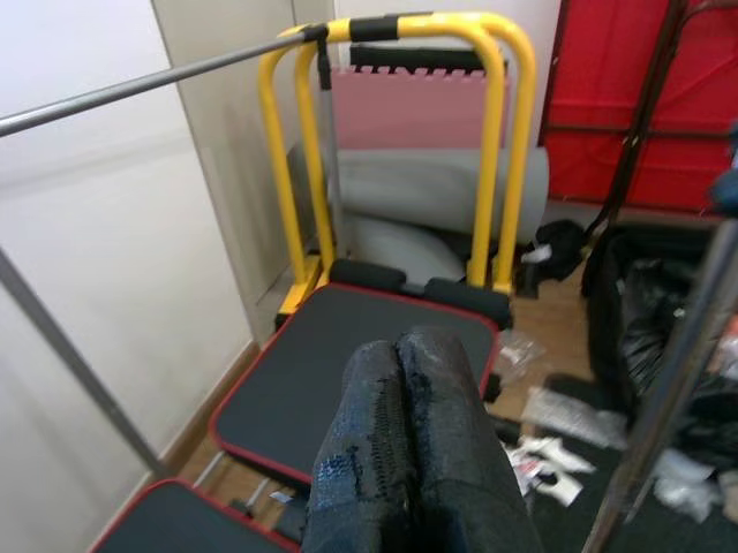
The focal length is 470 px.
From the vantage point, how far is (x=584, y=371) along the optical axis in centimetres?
106.9

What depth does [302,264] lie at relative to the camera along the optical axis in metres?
1.268

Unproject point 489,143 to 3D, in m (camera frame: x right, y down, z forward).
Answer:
(0.247, -0.288, 1.014)

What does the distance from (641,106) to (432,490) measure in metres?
1.281

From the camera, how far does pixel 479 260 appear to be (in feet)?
3.908

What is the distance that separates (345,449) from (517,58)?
103.7cm

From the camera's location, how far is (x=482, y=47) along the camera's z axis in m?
0.905

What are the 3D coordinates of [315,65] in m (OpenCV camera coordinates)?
(-0.171, -0.597, 1.320)

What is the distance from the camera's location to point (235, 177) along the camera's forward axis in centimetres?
113.7

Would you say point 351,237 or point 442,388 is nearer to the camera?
point 442,388

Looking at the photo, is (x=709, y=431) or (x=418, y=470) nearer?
(x=418, y=470)

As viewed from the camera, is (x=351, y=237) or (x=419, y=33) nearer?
(x=419, y=33)

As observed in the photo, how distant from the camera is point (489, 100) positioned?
0.965 m

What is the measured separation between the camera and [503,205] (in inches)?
45.34

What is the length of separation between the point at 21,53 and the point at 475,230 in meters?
0.908

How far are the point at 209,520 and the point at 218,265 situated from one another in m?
0.643

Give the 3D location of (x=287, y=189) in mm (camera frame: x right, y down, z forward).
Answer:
(-216, -212, 1148)

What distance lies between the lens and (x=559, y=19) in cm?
108.1

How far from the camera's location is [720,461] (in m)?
0.827

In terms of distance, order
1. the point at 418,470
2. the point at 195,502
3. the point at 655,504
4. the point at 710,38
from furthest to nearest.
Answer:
the point at 710,38 > the point at 655,504 > the point at 195,502 > the point at 418,470

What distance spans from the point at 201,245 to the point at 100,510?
0.500 metres

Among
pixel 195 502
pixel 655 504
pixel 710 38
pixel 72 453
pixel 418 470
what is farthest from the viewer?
pixel 710 38

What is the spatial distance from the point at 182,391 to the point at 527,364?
0.757 meters
